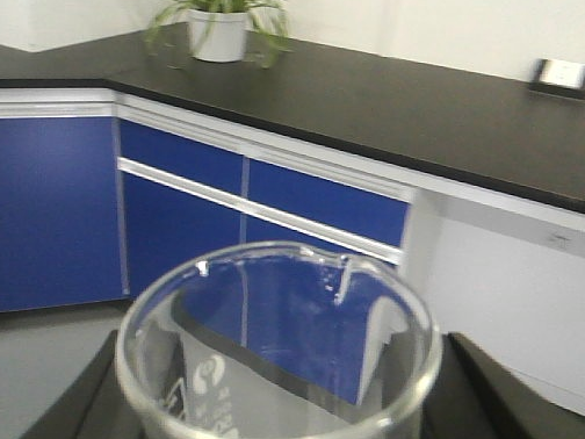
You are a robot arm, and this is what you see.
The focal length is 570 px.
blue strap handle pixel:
not visible
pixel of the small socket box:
(562, 72)
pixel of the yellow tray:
not found
